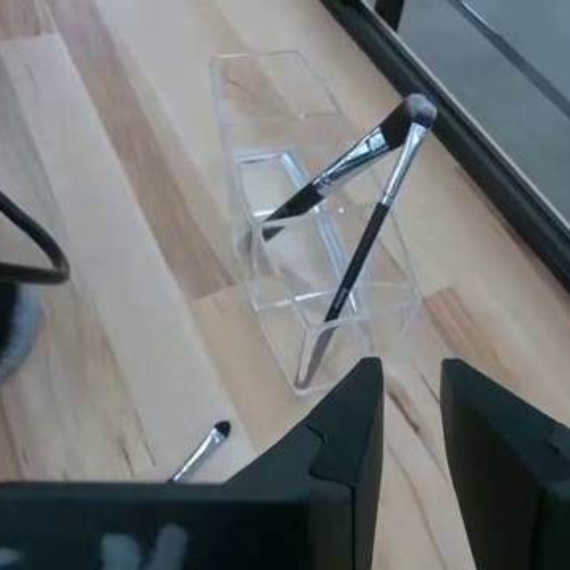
Do the gripper's fingertips sit more than 9 cm away from the thin brush at column 426, row 111, measured in a straight line? Answer: Yep
In image coordinates, is the end effector's position left of the holder at column 285, row 133? Answer: Nope
I need the gripper to get closer to the holder at column 285, row 133. In the image, should it go down or up? Answer: Up
Quick one: is the holder at column 285, row 133 farther from the lens than the thin brush at column 426, row 111, or closer? Answer: Farther
